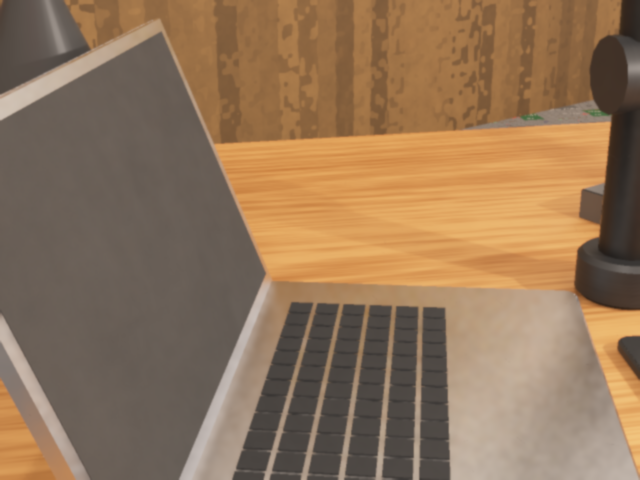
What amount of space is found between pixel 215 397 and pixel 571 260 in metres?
0.367

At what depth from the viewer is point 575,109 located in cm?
395.9

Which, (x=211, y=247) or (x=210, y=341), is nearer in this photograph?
(x=210, y=341)

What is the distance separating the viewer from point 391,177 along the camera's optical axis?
100.1 centimetres

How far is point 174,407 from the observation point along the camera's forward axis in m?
0.483

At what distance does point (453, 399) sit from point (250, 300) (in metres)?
0.172

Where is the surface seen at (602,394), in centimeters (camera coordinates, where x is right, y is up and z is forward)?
(16.7, -9.2, 55.1)

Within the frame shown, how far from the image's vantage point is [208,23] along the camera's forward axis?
285.6cm

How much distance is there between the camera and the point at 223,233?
640 millimetres

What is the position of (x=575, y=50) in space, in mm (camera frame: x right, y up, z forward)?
(1086, 806, 3951)

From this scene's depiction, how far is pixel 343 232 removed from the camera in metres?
0.845

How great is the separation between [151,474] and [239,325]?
0.612ft

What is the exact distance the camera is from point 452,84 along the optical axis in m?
3.565

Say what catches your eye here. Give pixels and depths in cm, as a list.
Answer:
- laptop [238,354]: 59.7 cm

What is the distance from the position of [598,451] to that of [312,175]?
569mm

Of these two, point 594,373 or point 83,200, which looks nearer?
point 83,200

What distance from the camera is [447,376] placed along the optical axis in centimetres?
57.1

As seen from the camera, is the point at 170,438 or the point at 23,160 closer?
the point at 23,160
